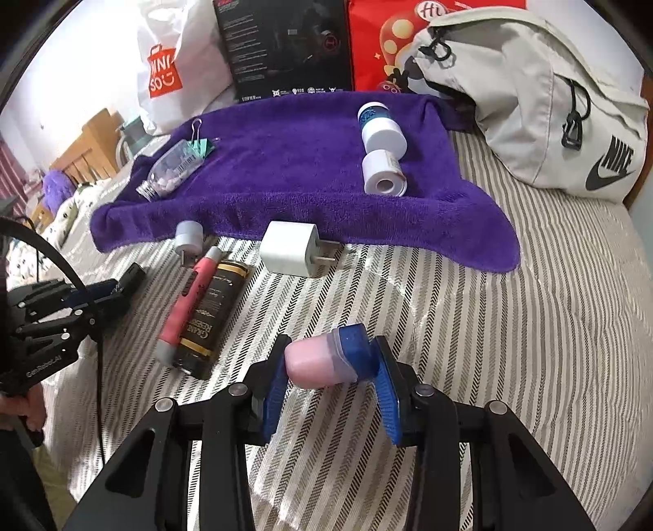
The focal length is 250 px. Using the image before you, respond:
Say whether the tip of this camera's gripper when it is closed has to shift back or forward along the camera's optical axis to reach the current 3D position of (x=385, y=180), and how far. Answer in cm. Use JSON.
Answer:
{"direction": "forward", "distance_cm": 3.2}

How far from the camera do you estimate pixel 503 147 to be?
0.181m

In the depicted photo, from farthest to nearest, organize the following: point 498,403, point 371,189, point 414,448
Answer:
point 371,189
point 414,448
point 498,403

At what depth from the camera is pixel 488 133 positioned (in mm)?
193

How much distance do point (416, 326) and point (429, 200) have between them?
0.069m

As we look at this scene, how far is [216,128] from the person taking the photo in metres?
0.280

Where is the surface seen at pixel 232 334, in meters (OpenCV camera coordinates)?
(-0.059, 0.034, 0.139)

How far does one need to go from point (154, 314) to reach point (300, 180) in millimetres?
160

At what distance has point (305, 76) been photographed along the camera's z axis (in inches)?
11.36

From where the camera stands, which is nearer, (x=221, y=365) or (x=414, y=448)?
(x=414, y=448)

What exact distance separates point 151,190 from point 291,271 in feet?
0.635

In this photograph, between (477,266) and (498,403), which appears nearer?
(498,403)

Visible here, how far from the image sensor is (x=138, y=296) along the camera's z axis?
0.163 m

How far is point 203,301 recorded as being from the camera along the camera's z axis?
143mm

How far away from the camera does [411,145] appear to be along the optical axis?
0.215 metres

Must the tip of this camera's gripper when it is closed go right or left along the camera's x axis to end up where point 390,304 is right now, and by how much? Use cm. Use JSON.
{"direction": "right", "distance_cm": 3.2}

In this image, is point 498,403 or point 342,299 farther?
point 342,299

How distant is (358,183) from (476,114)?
159mm

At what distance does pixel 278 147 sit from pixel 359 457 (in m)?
0.275

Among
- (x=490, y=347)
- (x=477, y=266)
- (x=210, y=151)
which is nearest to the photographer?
(x=490, y=347)

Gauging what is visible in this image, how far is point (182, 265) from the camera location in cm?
17.0

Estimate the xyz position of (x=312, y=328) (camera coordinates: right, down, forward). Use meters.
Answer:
(-0.010, 0.028, 0.137)

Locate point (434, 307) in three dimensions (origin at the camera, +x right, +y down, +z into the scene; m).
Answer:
(0.059, 0.017, 0.135)

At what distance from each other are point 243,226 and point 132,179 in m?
0.196

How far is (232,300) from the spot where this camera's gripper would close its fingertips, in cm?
6.9

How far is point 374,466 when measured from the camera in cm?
9.4

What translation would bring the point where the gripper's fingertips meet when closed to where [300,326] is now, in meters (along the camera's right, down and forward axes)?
(-0.018, -0.009, 0.009)
